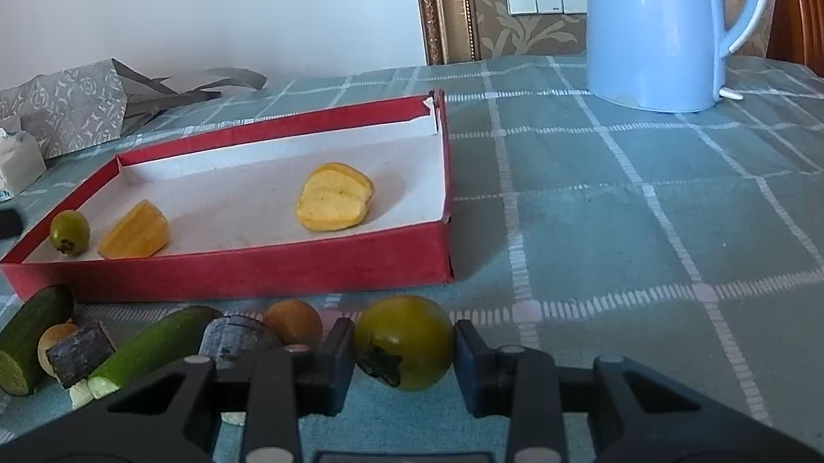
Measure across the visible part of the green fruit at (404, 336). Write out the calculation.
True span ~ 2.9 cm
Edges: (404, 294), (404, 391)
Span in pixels = 391 - 294 = 97 px
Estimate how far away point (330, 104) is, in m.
0.517
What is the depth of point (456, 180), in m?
0.308
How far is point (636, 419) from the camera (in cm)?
6.3
